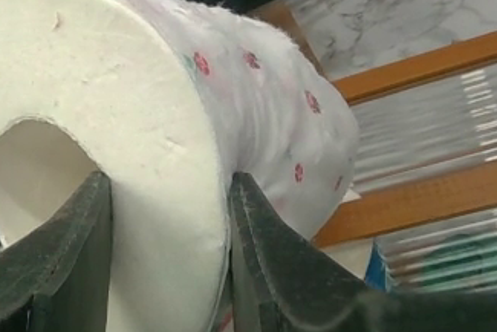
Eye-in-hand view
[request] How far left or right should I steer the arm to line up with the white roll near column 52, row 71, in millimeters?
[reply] 28 mm to the left.
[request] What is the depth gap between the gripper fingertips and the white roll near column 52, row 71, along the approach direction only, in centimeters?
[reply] 2 cm.
